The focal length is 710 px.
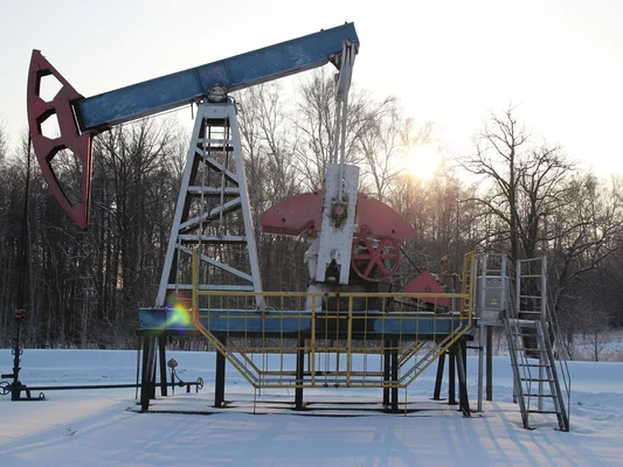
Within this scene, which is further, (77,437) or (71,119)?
(71,119)

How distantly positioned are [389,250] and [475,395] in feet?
13.8

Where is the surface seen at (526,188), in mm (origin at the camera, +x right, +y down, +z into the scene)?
(7864, -1646, 26076)

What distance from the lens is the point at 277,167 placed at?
2884cm

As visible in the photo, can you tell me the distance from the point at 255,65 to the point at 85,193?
10.1 ft

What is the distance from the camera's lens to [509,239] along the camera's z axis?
28.2 m

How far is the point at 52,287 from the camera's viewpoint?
120ft

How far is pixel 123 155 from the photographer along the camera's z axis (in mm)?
33306

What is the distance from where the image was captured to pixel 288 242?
29.8 meters

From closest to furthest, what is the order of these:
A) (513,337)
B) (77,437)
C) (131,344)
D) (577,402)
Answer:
(77,437), (513,337), (577,402), (131,344)

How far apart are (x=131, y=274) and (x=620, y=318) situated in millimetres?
34452

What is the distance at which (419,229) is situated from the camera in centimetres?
3077

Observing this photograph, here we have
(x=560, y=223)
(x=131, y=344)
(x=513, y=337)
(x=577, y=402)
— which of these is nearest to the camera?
(x=513, y=337)

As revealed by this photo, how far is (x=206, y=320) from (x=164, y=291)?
3.14 feet

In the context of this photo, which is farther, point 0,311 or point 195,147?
point 0,311

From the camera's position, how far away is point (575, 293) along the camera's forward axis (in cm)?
3573

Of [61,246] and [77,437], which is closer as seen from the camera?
[77,437]

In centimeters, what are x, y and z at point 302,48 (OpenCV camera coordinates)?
(-14, -271, 1035)

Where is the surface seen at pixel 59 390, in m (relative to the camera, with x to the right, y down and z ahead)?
(-4.60, 2.86, 12.83)

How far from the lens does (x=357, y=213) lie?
32.6ft

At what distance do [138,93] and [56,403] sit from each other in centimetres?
473

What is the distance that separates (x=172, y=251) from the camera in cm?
993

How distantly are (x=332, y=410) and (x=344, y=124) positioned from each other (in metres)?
3.88
